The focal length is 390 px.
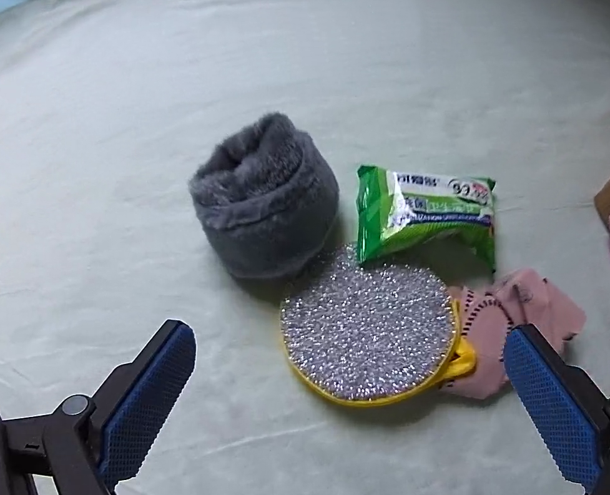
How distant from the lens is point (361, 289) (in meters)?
0.23

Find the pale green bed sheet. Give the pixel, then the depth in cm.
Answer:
[102, 148], 28.3 cm

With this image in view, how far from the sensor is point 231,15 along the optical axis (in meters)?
0.35

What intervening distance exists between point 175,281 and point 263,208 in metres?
0.09

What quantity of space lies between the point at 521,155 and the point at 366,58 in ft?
0.55

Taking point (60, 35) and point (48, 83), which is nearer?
point (48, 83)

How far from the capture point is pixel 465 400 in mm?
213

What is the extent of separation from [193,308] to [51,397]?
0.413 ft

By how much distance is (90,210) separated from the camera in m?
0.26

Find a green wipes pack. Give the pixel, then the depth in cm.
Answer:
(423, 211), 22.1 cm

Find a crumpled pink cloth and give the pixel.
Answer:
[532,317]

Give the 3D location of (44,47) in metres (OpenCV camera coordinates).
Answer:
(-0.328, -0.232, 0.342)

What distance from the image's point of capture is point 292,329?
0.714 feet

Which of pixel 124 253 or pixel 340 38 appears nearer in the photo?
pixel 124 253

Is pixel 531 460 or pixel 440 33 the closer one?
pixel 531 460

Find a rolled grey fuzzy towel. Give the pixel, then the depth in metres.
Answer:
(264, 205), 0.198 metres

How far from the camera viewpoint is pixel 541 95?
31.5 centimetres

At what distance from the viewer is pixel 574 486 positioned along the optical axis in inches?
7.03

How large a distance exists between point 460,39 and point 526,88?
91 mm

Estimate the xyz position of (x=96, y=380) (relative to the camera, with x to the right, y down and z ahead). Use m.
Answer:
(-0.137, 0.087, 0.214)

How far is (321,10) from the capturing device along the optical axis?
0.35 meters
